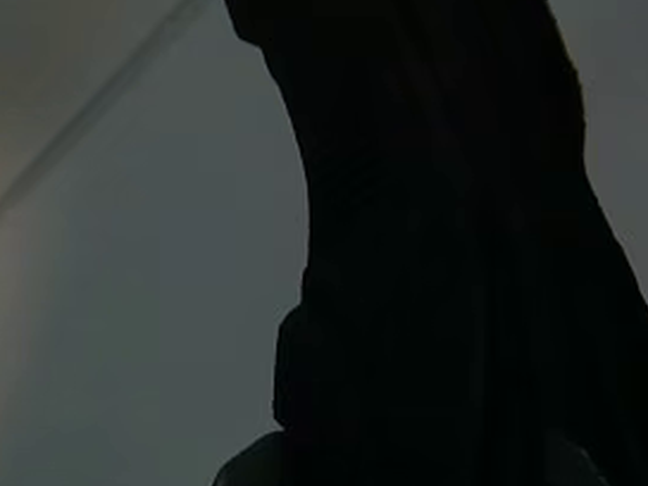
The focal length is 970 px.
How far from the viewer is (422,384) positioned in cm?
9.8

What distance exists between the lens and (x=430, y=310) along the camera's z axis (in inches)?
4.09

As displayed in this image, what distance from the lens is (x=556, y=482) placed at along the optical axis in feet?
0.296

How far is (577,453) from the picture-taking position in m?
0.098

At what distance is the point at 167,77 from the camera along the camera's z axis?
641 millimetres

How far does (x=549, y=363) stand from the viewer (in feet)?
0.352

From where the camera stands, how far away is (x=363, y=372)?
0.103 m
